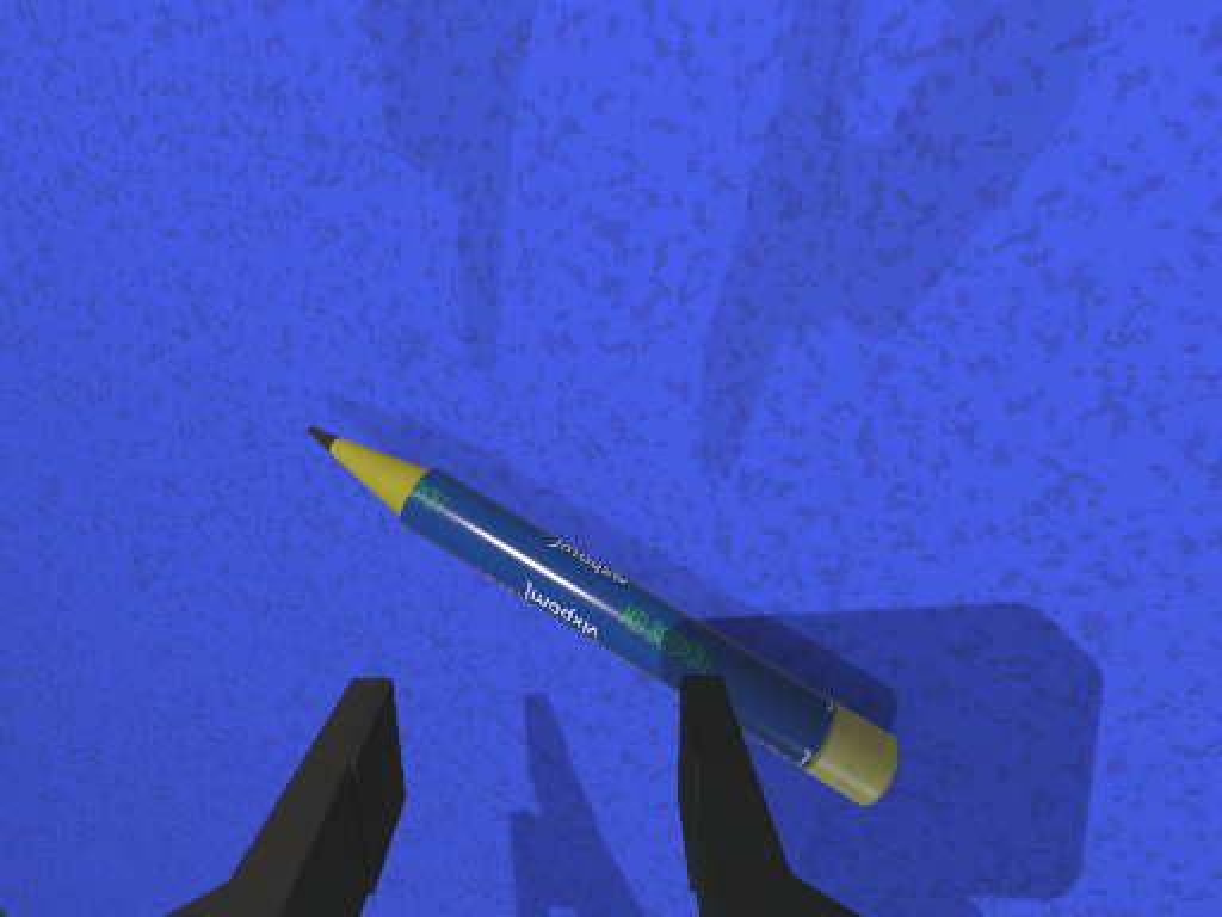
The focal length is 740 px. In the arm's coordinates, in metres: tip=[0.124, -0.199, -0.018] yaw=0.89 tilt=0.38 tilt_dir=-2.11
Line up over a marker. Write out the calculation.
Marker: at (628, 619)
Going straight down, the gripper lands at: (647, 571)
Error right in the picture ≈ 0.000 m
Error up in the picture ≈ -0.004 m
Picture right, in the arm's axes = (cos(yaw), sin(yaw)) = (cos(0.89), sin(0.89)) = (0.629, 0.777)
Picture up, in the arm's axes = (-sin(yaw), cos(yaw)) = (-0.777, 0.629)
Move = error right × picture right + error up × picture up = 0.000 × (0.629, 0.777) + (-0.004) × (-0.777, 0.629) = (0.003, -0.003) m
Goal = tip + move = (0.124, -0.199) + (0.003, -0.003) = (0.127, -0.202) m
Distance to move = √(0.003² + (-0.003)²) = 0.004 m
Already lined up (within 0.02 m)? 0.004 < 0.02, so yes
